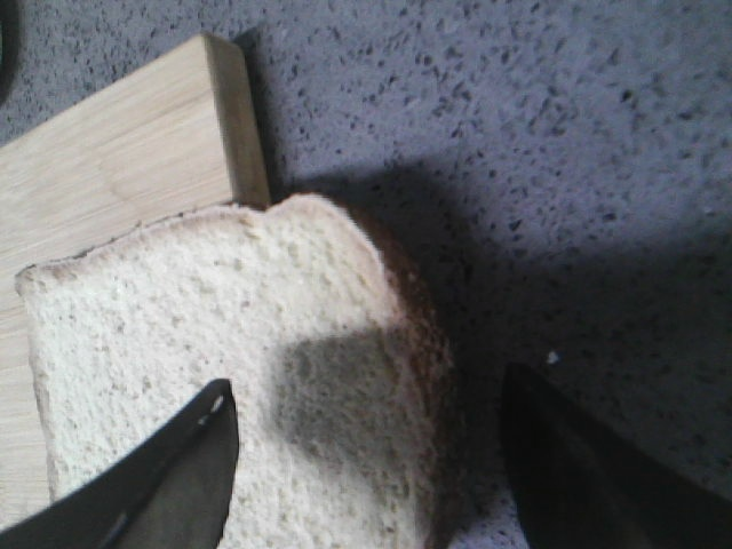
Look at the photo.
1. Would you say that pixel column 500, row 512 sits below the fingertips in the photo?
yes
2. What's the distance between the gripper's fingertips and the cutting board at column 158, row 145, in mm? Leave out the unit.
119
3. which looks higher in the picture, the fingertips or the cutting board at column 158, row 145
the cutting board at column 158, row 145
